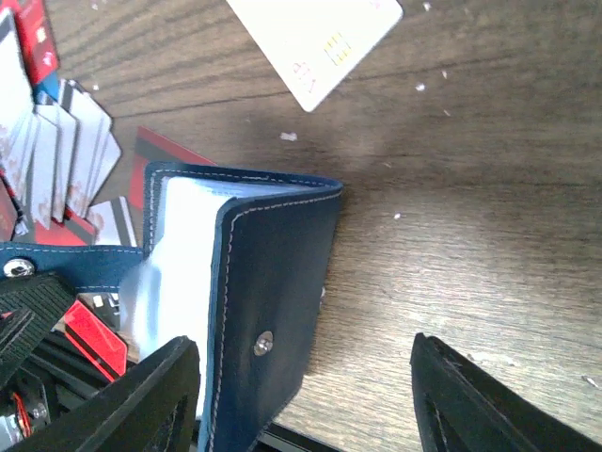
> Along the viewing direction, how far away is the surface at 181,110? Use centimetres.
20.4cm
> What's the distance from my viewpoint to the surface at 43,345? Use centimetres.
36.8cm
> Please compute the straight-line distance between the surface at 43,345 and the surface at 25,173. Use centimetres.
17.7cm
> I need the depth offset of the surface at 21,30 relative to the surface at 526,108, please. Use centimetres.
16.0cm
